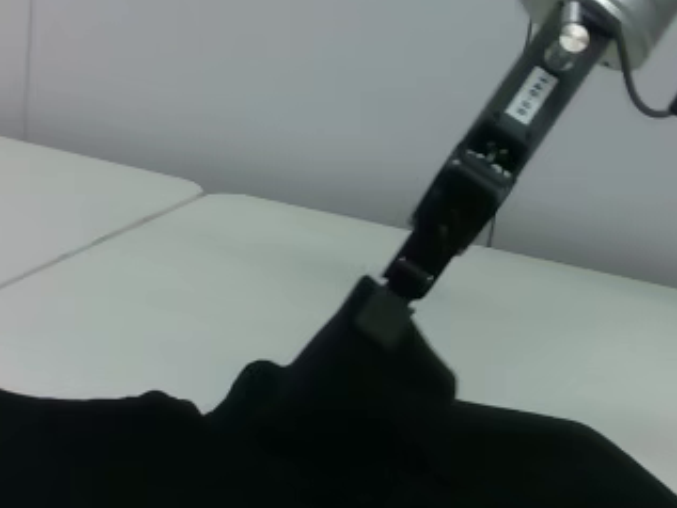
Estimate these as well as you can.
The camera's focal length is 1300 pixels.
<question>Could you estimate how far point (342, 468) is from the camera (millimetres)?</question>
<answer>506 mm</answer>
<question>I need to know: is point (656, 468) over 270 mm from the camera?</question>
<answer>yes</answer>
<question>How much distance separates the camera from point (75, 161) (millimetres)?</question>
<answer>934 mm</answer>
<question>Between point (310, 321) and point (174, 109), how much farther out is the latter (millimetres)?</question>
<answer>248 mm</answer>
